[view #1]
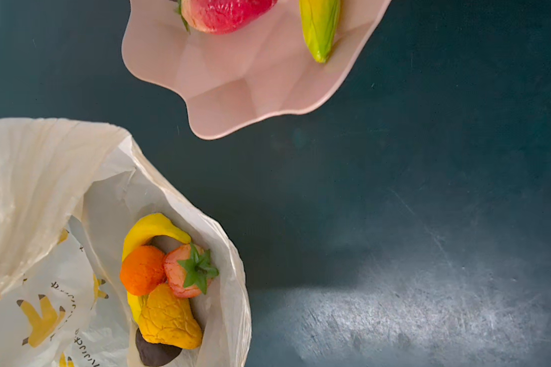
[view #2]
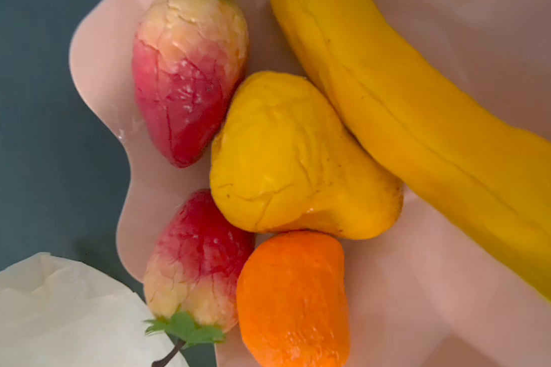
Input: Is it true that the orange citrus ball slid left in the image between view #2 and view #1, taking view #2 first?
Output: yes
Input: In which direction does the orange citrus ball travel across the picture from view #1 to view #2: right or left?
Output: right
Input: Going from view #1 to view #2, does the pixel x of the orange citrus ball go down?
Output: no
